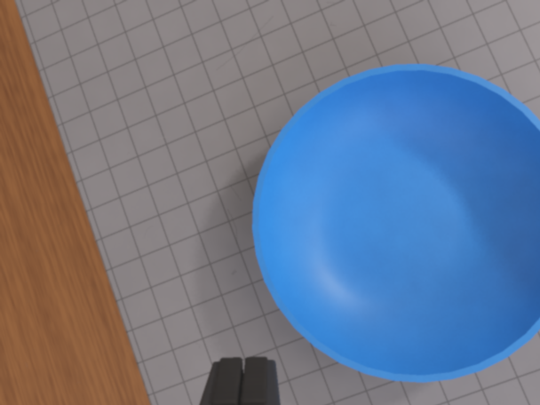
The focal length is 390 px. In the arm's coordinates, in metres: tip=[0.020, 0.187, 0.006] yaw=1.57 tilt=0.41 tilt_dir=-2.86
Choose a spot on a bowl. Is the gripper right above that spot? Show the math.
Bowl: pixel (414, 223)
Where the gripper would land: (284, 320)
Gap right in the picture ≈ 0.068 m
Gap up in the picture ≈ 0.050 m
Picture right, in the arm's axes = (cos(yaw), sin(yaw)) = (cos(1.57), sin(1.57)) = (0.001, 1.000)
Picture up, in the arm's axes = (-sin(yaw), cos(yaw)) = (-1.000, 0.001)
Move = gap right × picture right + gap up × picture up = 0.068 × (0.001, 1.000) + 0.050 × (-1.000, 0.001) = (-0.050, 0.068) m
New position = tip + move = (0.020, 0.187) + (-0.050, 0.068) = (-0.030, 0.255) m
Length of the move = √((-0.050)² + 0.068²) = 0.084 m
Lined up (within 0.02 m)? 0.084 ≥ 0.02, so no
